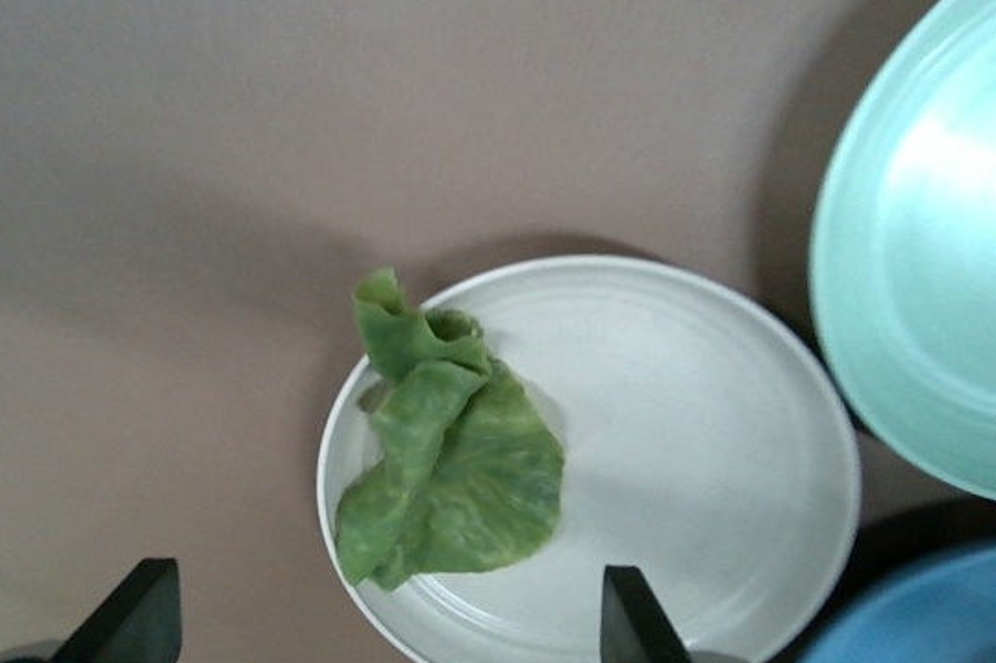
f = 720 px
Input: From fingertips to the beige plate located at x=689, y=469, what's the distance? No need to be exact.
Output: 16 cm
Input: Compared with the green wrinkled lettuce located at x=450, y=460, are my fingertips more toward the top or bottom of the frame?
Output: bottom
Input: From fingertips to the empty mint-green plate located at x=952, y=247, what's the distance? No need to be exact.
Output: 22 cm
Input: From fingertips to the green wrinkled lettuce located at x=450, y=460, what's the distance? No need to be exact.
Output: 12 cm
